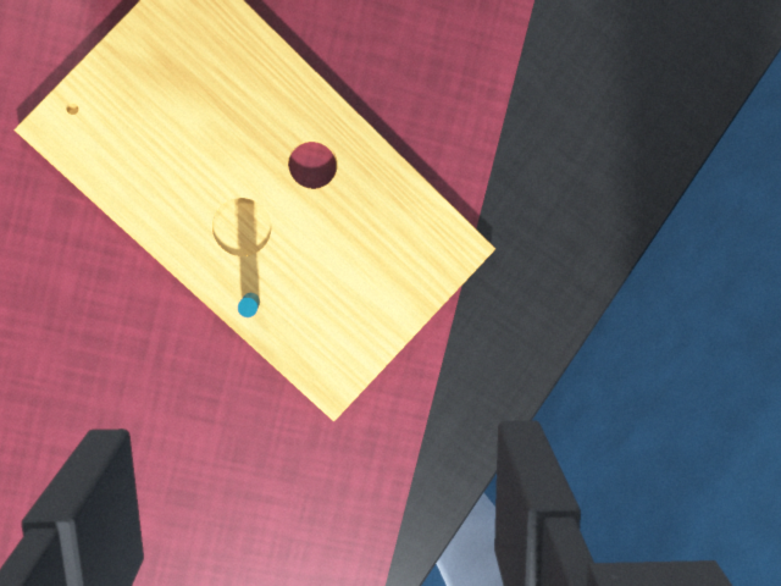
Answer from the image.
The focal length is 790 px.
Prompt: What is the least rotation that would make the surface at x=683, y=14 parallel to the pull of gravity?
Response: 90°

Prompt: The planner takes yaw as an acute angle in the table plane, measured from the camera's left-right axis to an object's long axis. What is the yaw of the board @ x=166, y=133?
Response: 44°

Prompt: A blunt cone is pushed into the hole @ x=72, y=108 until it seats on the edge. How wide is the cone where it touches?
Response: 0.2 inches

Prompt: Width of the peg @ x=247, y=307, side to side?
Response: 0.4 inches

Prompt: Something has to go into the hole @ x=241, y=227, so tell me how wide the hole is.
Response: 1.1 inches

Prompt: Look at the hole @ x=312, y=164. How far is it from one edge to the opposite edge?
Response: 1.0 inches

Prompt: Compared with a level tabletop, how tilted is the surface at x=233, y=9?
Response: 0°

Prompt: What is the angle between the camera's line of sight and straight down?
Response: 8°

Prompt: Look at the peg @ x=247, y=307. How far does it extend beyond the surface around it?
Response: 1.4 inches

